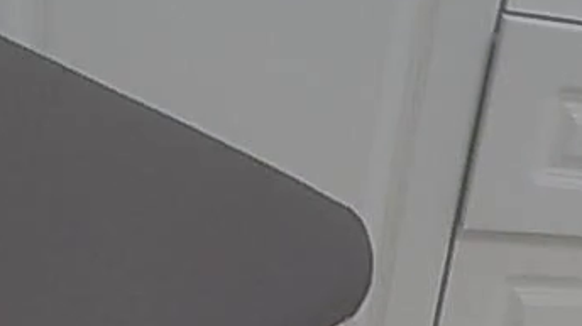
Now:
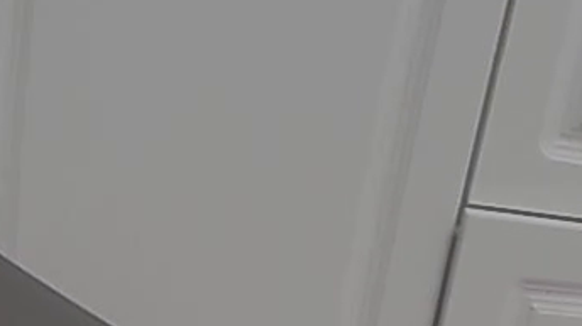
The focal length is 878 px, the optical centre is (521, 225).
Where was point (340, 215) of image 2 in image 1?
[378, 22]
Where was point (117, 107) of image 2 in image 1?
out of view
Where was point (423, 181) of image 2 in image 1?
out of view
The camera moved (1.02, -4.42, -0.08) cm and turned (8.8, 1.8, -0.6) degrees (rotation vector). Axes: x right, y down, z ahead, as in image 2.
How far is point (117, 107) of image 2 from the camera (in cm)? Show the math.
Same point in image 1: out of view, so can't triangulate
Estimated depth: about 57.0 cm
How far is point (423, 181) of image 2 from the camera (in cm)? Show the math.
Same point in image 1: out of view, so can't triangulate
Estimated depth: about 65.4 cm
